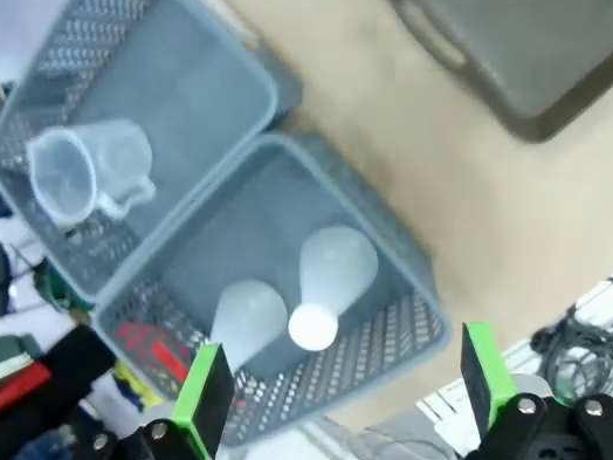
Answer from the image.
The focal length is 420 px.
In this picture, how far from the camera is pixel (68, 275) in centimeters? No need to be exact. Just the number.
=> 40
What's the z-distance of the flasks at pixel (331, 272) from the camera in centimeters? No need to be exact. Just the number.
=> 39
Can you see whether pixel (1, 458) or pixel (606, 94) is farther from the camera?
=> pixel (1, 458)
